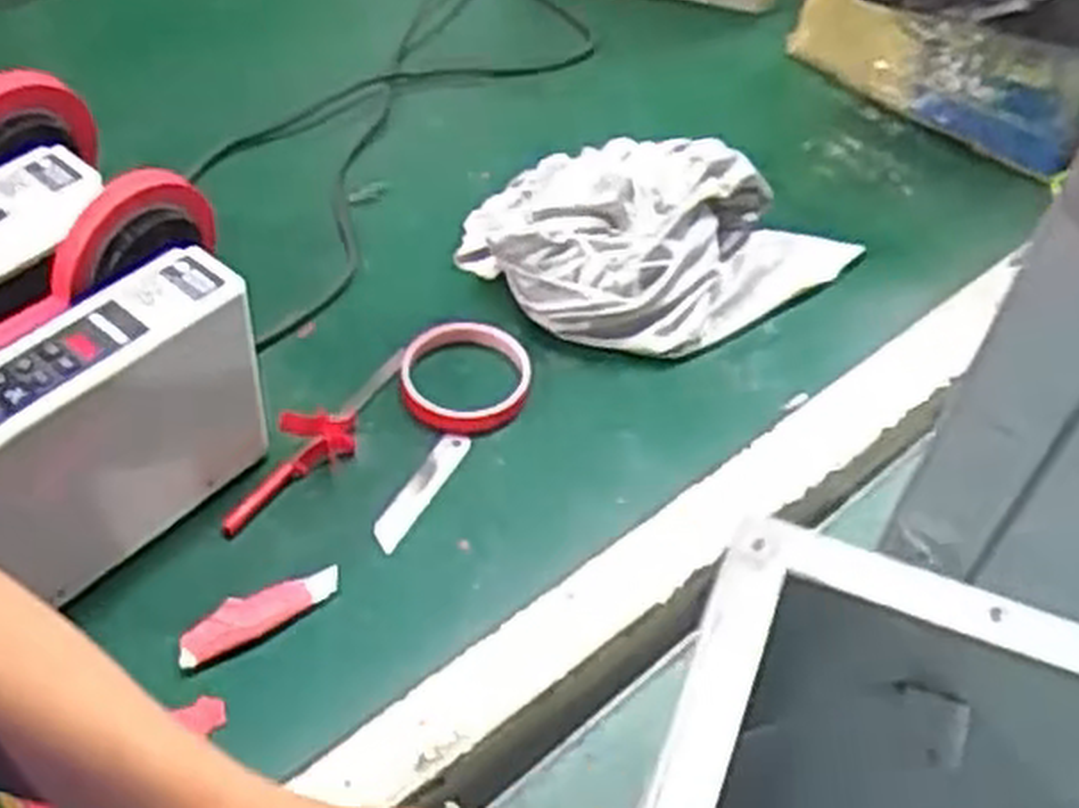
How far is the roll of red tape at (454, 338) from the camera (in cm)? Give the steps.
Edge pixels: (397, 379), (532, 379)
Physical size ~ 8.8 cm
Apparent size = 532 - 397 = 135 px
Focal length ~ 1240 px
Depth = focal length * physical size / apparent size = 1240 * 8.8 / 135 = 80.8 cm
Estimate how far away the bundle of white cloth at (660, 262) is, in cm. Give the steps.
Edge pixels: (456, 247), (866, 249)
Physical size ~ 28.1 cm
Apparent size = sqrt((866 - 456)**2 + (249 - 247)**2) = 410 px
Depth = focal length * physical size / apparent size = 1240 * 28.1 / 410 = 85.0 cm
